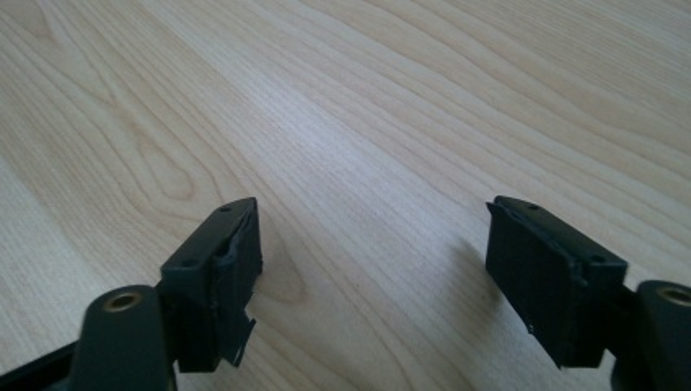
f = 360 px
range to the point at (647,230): 114 mm
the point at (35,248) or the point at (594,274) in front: The point at (594,274)
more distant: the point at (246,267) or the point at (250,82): The point at (250,82)
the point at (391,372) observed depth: 94 mm
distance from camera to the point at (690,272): 108 mm
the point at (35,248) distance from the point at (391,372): 112 mm
